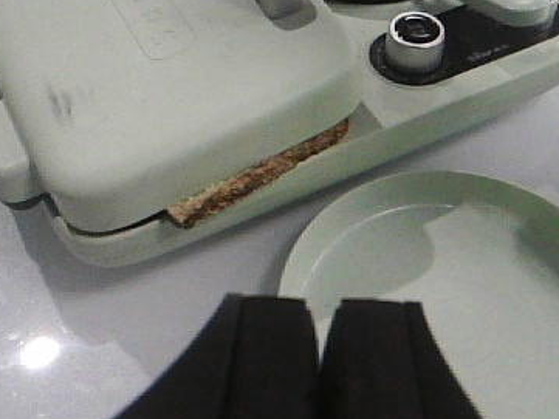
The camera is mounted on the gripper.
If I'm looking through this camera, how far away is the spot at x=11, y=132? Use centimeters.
37.1 centimeters.
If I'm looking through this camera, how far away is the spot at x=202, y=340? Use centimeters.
10.2 centimeters.
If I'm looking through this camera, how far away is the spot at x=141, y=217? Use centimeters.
36.0 centimeters.
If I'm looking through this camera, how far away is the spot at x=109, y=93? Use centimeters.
36.5 centimeters.
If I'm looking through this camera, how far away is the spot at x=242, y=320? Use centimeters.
10.8 centimeters.
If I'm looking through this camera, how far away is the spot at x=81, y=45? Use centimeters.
38.3 centimeters.
